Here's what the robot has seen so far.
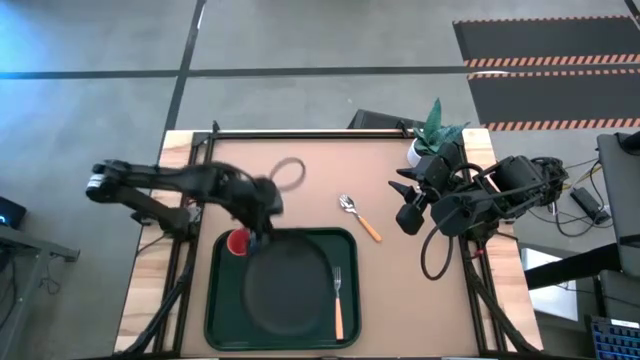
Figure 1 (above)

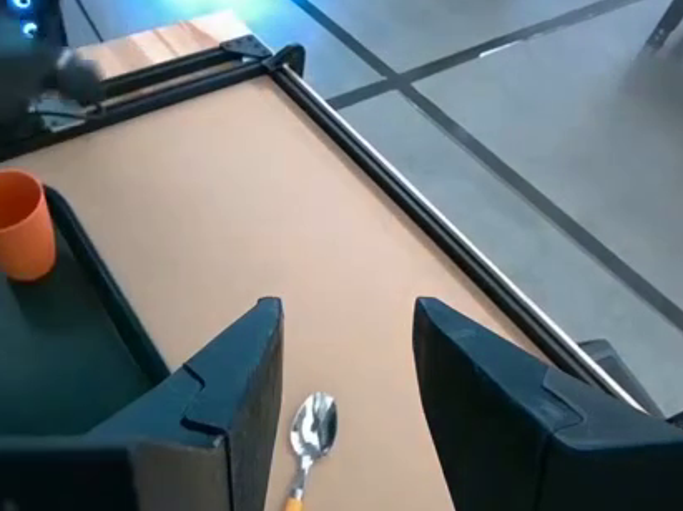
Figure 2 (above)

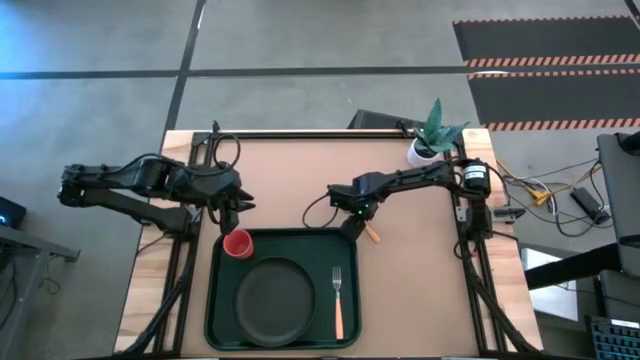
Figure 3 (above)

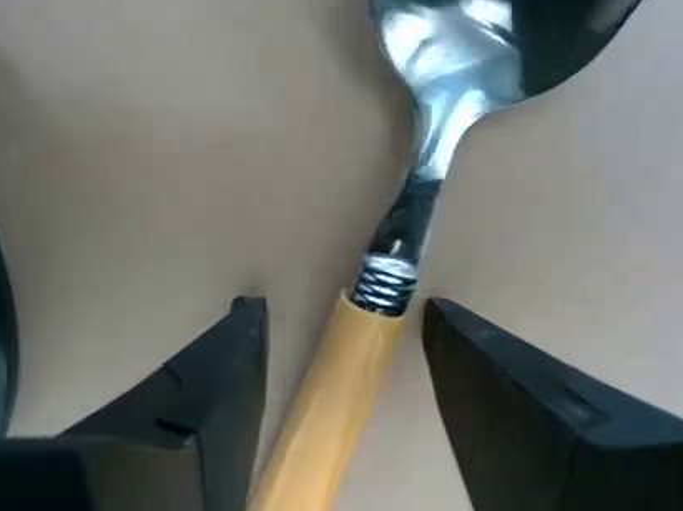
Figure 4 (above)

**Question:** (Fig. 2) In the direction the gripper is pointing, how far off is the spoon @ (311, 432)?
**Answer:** Approximately 12.3 inches.

